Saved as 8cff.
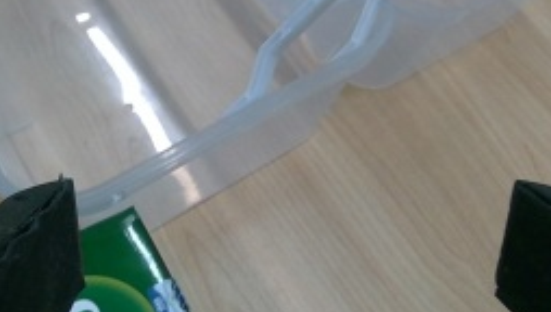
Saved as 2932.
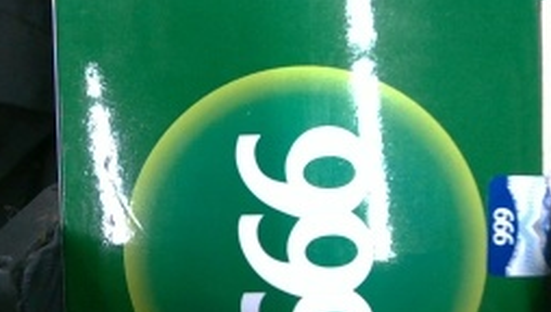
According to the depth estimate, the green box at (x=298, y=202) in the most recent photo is 2.7 inches from the camera.
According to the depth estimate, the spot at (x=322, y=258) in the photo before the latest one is 10.8 inches from the camera.
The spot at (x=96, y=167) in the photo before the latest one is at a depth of 10.6 inches.
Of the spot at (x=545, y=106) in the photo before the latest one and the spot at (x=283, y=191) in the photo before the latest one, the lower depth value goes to the spot at (x=283, y=191) in the photo before the latest one.
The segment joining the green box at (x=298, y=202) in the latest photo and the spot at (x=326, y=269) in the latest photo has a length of 0.4 inches.
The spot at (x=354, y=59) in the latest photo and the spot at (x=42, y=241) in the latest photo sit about 2.1 inches from each other.
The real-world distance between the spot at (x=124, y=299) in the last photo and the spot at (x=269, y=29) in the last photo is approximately 1.8 inches.
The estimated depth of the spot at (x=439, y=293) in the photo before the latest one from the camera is 11.0 inches.
